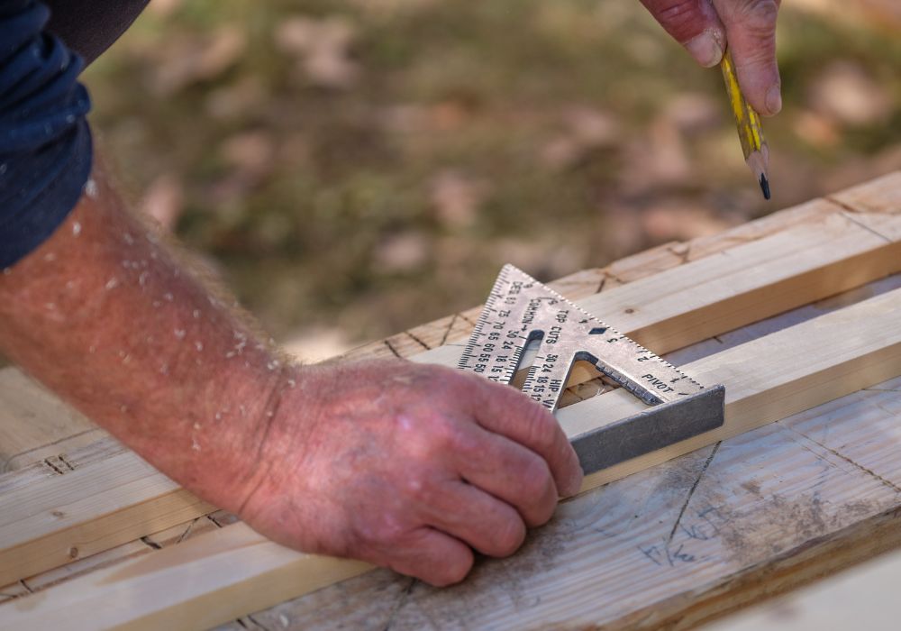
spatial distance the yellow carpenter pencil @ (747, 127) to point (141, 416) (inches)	9.6
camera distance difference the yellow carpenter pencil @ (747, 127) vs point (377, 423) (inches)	3.8
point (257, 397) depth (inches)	19.9
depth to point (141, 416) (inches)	19.4
